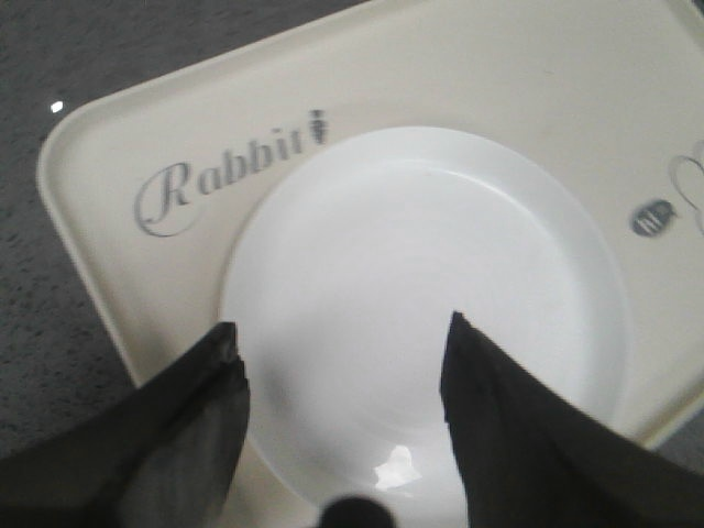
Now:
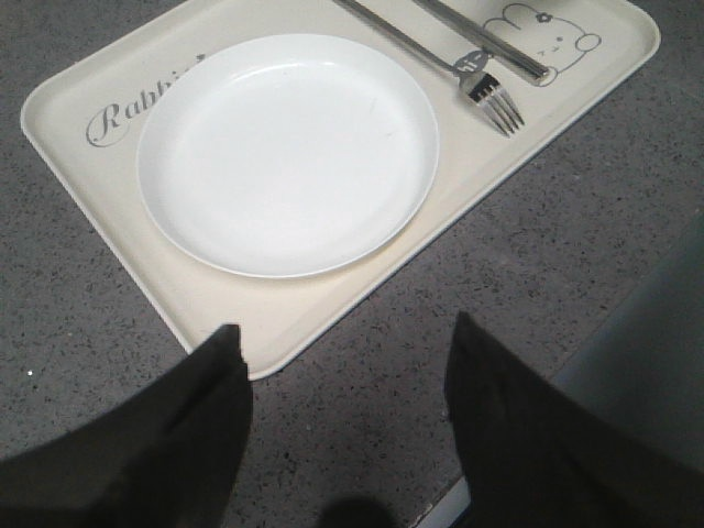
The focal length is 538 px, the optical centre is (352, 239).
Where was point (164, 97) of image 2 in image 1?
[272, 194]
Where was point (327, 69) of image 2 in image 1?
[488, 192]
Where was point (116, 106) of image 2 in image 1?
[185, 168]
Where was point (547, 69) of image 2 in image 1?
out of view
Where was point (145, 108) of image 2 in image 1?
[230, 182]
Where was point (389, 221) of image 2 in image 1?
hidden
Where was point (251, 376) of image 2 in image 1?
out of view
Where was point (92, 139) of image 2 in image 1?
[145, 219]
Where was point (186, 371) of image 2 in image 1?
on the gripper
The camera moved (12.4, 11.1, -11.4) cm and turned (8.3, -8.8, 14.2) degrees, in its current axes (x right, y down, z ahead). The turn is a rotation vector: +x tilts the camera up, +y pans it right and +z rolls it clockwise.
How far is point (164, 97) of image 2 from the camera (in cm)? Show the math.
In image 1: (272, 194)
Lens distortion: small
Corrected for the turn = (272, 194) rotated by (-8.3, 8.8, -14.2) degrees = (356, 282)
Disparity in x = 356 - 164 = 192 px
Pixels from centre = 356 - 352 = 4 px
Depth = (focal length * move right - pixels from centre * move ahead) / disparity = (538 * 12.4 - 4 * (-11.4)) / 192 = (6671.2 - (-45.6)) / 192 = 6716.8 / 192 = 35.0 cm
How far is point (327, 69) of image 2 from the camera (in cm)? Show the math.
In image 1: (488, 192)
Lens distortion: small
Corrected for the turn = (488, 192) rotated by (-8.3, 8.8, -14.2) degrees = (571, 225)
Disparity in x = 571 - 327 = 244 px
Pixels from centre = 571 - 352 = 219 px
Depth = (focal length * move right - pixels from centre * move ahead) / disparity = (538 * 12.4 - 219 * (-11.4)) / 244 = (6671.2 - (-2496.6)) / 244 = 9167.8 / 244 = 37.6 cm
